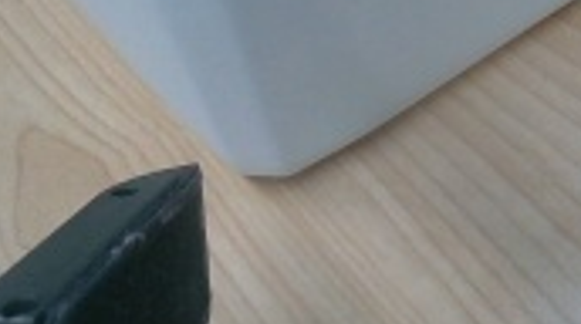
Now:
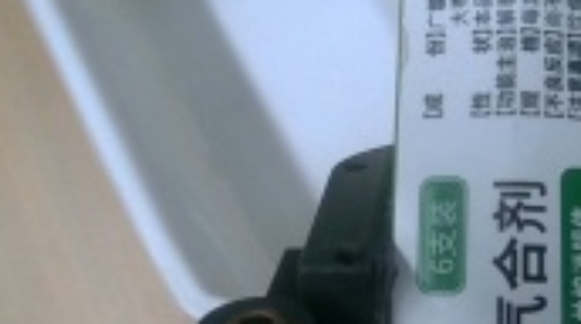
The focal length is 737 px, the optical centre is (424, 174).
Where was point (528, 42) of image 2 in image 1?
out of view
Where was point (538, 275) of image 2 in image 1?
moved
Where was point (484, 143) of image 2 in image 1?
moved
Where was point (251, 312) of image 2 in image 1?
on the gripper
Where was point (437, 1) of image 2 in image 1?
moved
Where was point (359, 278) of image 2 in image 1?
on the gripper
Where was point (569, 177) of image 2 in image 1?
moved
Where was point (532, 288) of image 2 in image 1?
out of view
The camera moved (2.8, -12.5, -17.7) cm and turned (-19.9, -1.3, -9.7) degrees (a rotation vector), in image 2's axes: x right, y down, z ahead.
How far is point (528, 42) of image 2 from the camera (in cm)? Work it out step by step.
In image 1: out of view, so can't triangulate
Depth by eye ≈ 8.5 cm
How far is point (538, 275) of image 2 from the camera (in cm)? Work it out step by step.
In image 1: it moved, so can't triangulate
Depth by eye ≈ 7.8 cm
